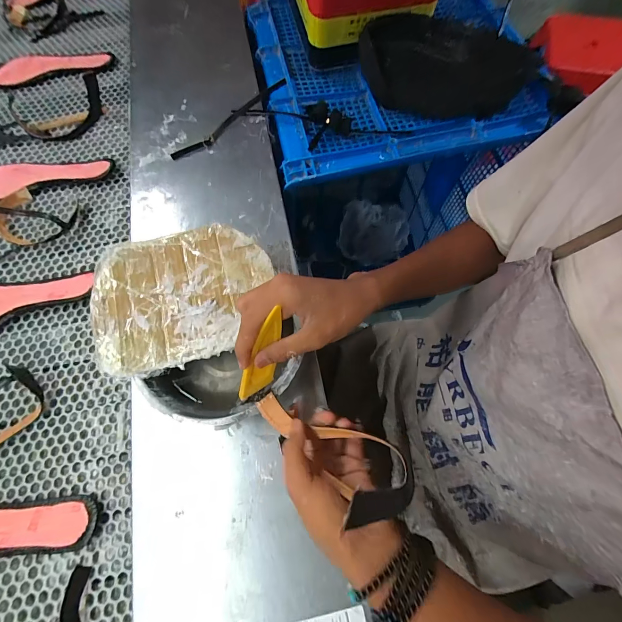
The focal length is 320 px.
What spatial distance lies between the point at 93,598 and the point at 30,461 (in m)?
0.184

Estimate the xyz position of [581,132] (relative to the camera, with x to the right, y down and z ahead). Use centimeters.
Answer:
(21.4, -14.1, 25.0)

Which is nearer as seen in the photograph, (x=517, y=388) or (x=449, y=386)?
(x=517, y=388)

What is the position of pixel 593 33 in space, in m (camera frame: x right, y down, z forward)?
(0.925, -0.908, 1.033)

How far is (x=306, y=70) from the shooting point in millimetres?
625

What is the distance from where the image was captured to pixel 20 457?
41.3cm

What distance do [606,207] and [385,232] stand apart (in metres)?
1.194

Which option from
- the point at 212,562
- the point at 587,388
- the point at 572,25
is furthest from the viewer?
the point at 572,25

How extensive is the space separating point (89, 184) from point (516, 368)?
68.6cm

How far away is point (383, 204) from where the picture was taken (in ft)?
4.215

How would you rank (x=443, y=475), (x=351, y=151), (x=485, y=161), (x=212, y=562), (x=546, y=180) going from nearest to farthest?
(x=546, y=180), (x=212, y=562), (x=443, y=475), (x=351, y=151), (x=485, y=161)

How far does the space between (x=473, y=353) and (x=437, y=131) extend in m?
0.437

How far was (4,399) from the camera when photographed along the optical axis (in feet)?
1.449

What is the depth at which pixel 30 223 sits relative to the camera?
540 mm

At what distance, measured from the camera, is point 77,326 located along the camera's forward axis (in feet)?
1.543

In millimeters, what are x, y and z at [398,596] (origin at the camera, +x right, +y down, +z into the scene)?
(64, 210, 232)

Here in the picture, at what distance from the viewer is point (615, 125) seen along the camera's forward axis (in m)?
0.217

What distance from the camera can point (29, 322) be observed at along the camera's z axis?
0.477 meters

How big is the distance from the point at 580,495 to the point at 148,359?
40.3 cm

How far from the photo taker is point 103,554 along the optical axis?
37.1cm

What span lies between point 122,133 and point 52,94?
20.0cm

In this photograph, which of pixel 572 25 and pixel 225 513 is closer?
pixel 225 513

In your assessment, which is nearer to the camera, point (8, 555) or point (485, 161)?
point (8, 555)
